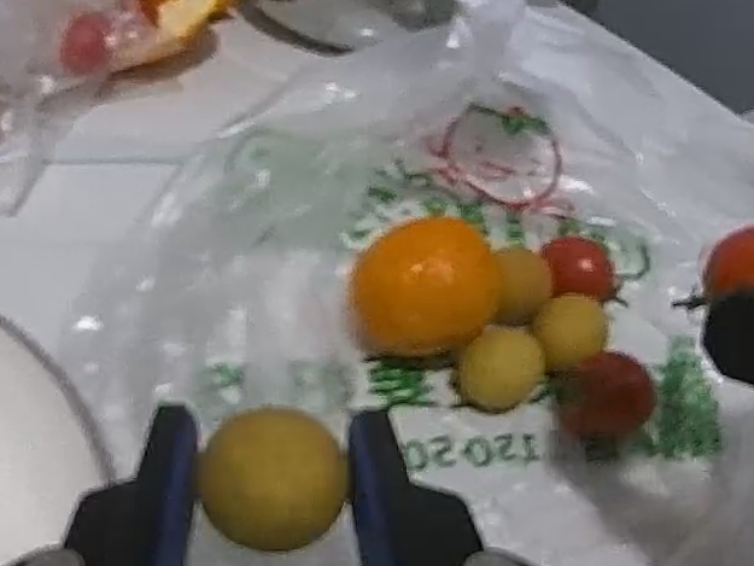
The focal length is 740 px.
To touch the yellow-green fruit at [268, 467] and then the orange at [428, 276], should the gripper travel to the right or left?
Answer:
right
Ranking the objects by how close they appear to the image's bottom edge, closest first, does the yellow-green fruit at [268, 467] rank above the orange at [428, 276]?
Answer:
yes
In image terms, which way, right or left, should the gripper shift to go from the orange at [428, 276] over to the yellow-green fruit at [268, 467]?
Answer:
left
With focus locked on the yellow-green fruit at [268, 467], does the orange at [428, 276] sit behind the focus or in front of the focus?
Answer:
behind the focus
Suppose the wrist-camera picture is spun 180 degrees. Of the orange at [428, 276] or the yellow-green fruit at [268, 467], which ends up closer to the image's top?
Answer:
the yellow-green fruit
